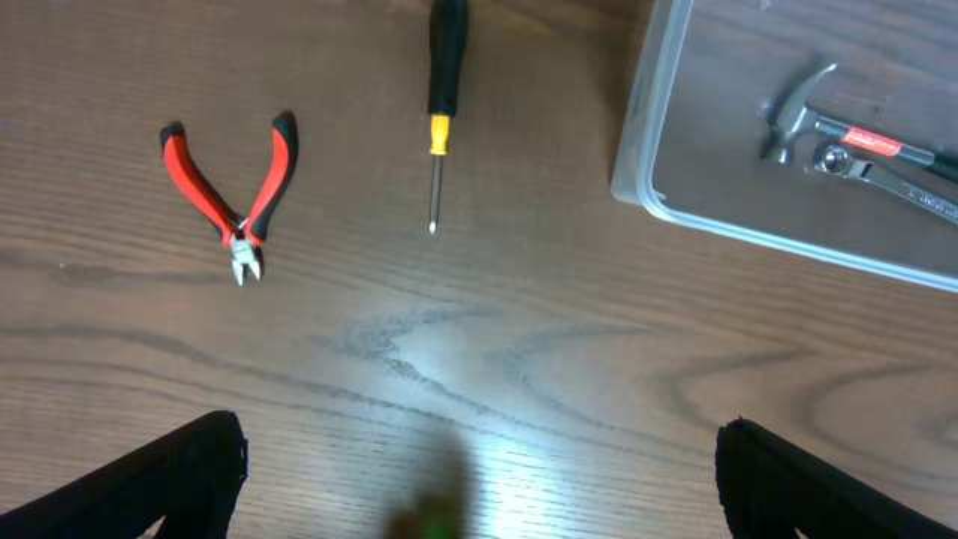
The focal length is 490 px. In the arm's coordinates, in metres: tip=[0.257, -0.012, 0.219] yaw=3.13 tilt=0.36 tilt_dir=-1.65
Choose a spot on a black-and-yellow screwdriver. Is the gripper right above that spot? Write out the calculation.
Black-and-yellow screwdriver: pixel (443, 47)
Where the gripper would land: (472, 287)
Error right in the picture ≈ -0.020 m
Error up in the picture ≈ 0.151 m
Picture right, in the arm's axes = (cos(yaw), sin(yaw)) = (cos(3.13), sin(3.13)) = (-1.000, 0.012)
Picture up, in the arm's axes = (-sin(yaw), cos(yaw)) = (-0.012, -1.000)
Move = error right * picture right + error up * picture up = -0.020 * (-1.000, 0.012) + 0.151 * (-0.012, -1.000) = (0.018, -0.151) m
Goal = tip + move = (0.257, -0.012) + (0.018, -0.151) = (0.275, -0.163) m
Distance to move = sqrt(0.018^2 + (-0.151)^2) = 0.152 m
Lined up (within 0.02 m)? 0.152 >= 0.02, so no
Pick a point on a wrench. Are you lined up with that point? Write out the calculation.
Wrench: pixel (836, 163)
Where the gripper would land: (472, 287)
Error right in the picture ≈ 0.237 m
Error up in the picture ≈ 0.085 m
Picture right, in the arm's axes = (cos(yaw), sin(yaw)) = (cos(3.13), sin(3.13)) = (-1.000, 0.012)
Picture up, in the arm's axes = (-sin(yaw), cos(yaw)) = (-0.012, -1.000)
Move = error right * picture right + error up * picture up = 0.237 * (-1.000, 0.012) + 0.085 * (-0.012, -1.000) = (-0.238, -0.082) m
Goal = tip + move = (0.257, -0.012) + (-0.238, -0.082) = (0.019, -0.094) m
Distance to move = sqrt((-0.238)^2 + (-0.082)^2) = 0.252 m
Lined up (within 0.02 m)? 0.252 >= 0.02, so no
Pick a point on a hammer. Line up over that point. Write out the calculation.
Hammer: pixel (800, 119)
Where the gripper would land: (472, 287)
Error right in the picture ≈ 0.211 m
Error up in the picture ≈ 0.113 m
Picture right, in the arm's axes = (cos(yaw), sin(yaw)) = (cos(3.13), sin(3.13)) = (-1.000, 0.012)
Picture up, in the arm's axes = (-sin(yaw), cos(yaw)) = (-0.012, -1.000)
Move = error right * picture right + error up * picture up = 0.211 * (-1.000, 0.012) + 0.113 * (-0.012, -1.000) = (-0.212, -0.110) m
Goal = tip + move = (0.257, -0.012) + (-0.212, -0.110) = (0.045, -0.122) m
Distance to move = sqrt((-0.212)^2 + (-0.110)^2) = 0.239 m
Already lined up (within 0.02 m)? 0.239 >= 0.02, so no
